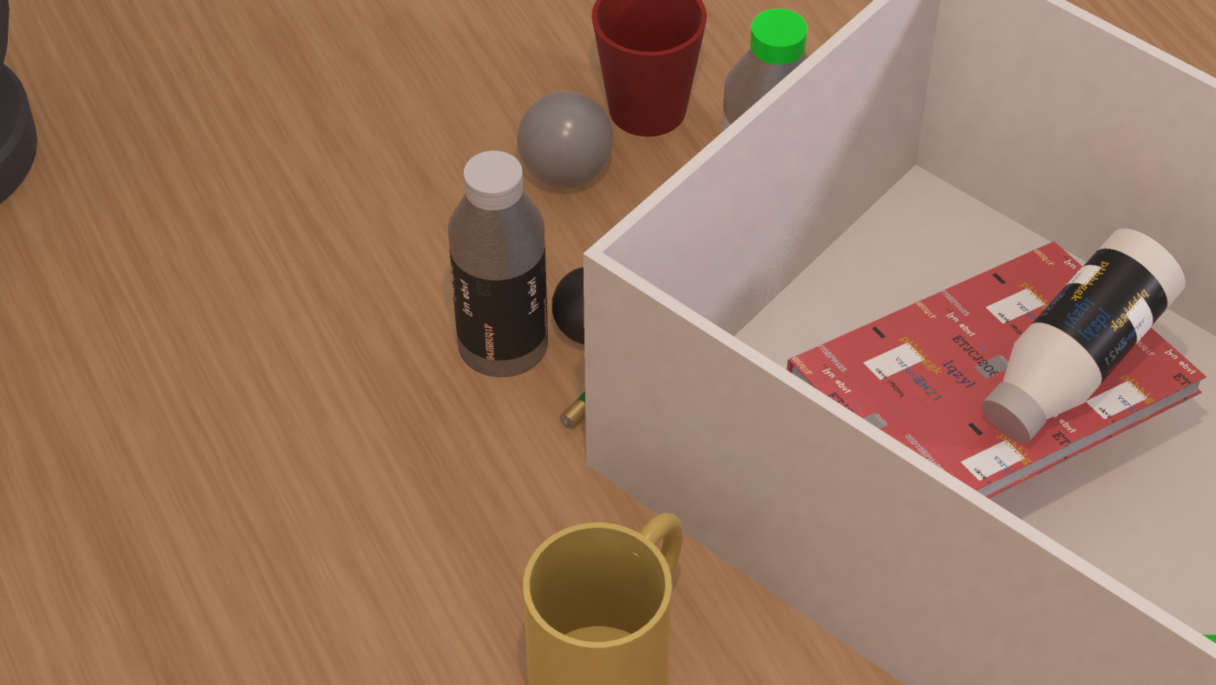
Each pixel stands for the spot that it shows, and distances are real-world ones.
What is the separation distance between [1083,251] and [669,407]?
31.4 centimetres

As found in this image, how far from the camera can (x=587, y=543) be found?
3.540 ft

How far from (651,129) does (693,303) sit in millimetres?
198

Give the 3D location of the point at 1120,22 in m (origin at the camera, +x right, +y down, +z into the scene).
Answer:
(0.325, -0.203, 1.426)

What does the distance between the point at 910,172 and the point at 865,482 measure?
1.166 ft

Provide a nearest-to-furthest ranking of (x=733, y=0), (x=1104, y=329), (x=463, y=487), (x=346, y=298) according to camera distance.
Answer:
1. (x=1104, y=329)
2. (x=463, y=487)
3. (x=346, y=298)
4. (x=733, y=0)

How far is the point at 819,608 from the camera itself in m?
1.13

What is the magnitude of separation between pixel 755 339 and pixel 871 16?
7.63 inches

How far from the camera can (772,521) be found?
110.9cm

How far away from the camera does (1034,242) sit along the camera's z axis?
4.274 feet

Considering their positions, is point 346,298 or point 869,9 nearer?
point 869,9

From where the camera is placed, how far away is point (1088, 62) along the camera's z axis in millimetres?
1195

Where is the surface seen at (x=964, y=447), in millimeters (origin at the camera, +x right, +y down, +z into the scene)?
(178, 52, 1126)

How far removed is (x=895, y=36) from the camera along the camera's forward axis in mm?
1218

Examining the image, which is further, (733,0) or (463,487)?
(733,0)

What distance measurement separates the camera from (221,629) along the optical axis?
114.0 cm

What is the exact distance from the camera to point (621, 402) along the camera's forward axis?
113.8 cm
